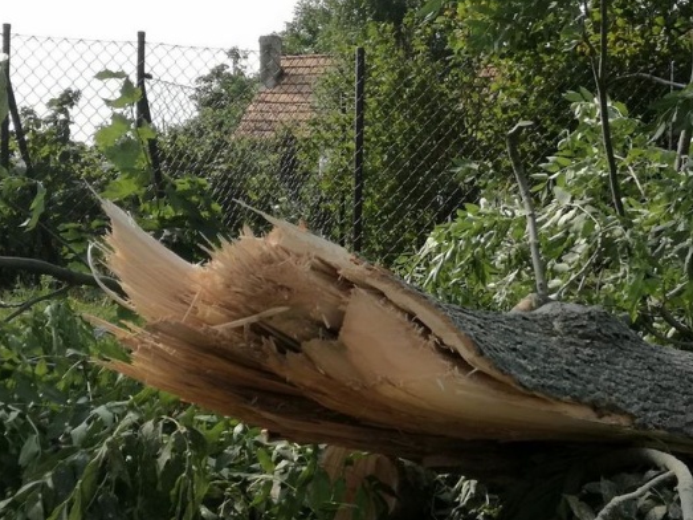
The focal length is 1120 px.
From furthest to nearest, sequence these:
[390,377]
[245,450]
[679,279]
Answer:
[679,279] > [245,450] > [390,377]

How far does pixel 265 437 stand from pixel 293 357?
46 cm

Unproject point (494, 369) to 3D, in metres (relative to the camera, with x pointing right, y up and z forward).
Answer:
(0.29, -0.21, 2.14)

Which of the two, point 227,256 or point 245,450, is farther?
point 245,450

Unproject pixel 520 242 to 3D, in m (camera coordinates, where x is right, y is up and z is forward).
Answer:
(0.64, 0.07, 4.09)

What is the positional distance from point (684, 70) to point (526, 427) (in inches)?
343

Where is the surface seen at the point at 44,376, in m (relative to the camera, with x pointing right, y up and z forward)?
(-0.78, -0.30, 2.98)

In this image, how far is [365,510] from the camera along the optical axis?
2544 millimetres

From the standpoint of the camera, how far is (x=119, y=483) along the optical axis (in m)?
2.22

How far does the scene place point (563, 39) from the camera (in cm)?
389

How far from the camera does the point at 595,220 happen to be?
3.72 m

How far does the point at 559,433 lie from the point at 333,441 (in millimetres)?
483

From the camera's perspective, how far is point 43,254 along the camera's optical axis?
21.5ft

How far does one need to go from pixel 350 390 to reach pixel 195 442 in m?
0.32

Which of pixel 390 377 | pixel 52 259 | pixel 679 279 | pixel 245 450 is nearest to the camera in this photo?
pixel 390 377

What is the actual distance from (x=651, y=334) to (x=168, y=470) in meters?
2.11

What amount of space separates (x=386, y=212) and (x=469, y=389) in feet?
17.0

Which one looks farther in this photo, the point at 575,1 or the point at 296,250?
the point at 575,1

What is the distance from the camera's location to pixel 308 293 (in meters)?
2.21

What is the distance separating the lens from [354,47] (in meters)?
7.72

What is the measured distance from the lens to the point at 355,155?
683cm

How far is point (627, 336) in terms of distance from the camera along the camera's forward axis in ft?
8.74

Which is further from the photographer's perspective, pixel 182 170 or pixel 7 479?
pixel 182 170
